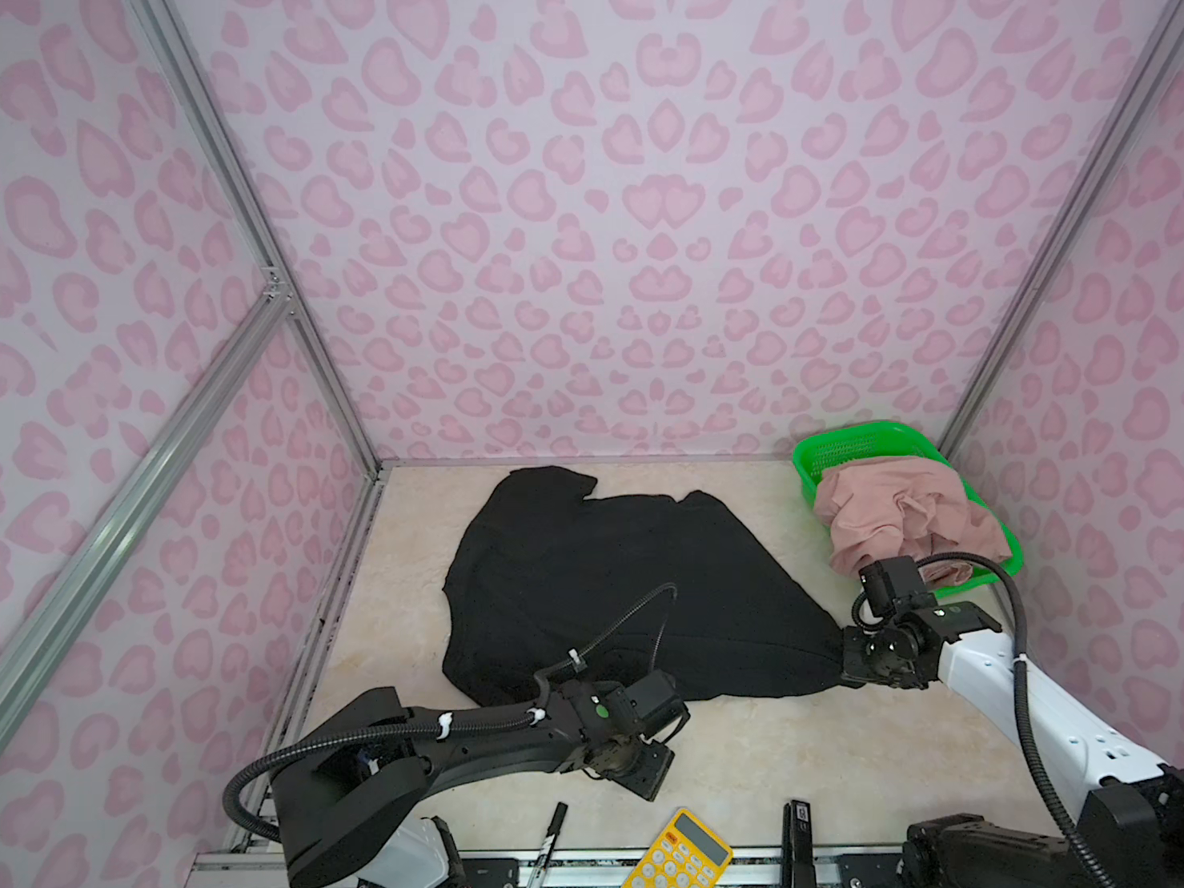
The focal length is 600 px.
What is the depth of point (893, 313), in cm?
101.9
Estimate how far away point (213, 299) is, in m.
0.820
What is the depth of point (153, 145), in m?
0.717
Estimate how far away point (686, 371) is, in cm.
110.8
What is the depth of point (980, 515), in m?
1.001
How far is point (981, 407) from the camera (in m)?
1.128
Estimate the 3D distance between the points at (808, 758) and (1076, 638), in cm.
46.6
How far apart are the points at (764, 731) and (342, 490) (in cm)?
90.0
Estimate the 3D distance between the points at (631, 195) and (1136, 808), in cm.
88.9
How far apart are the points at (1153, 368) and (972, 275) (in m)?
0.299
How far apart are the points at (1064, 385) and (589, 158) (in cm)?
80.1
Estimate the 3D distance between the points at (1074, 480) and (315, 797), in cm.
107.0
